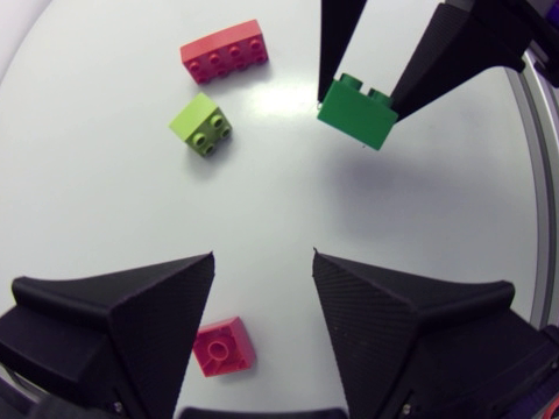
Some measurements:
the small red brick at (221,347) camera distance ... 14.7 cm
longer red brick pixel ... (224,49)
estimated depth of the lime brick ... 15.1 cm
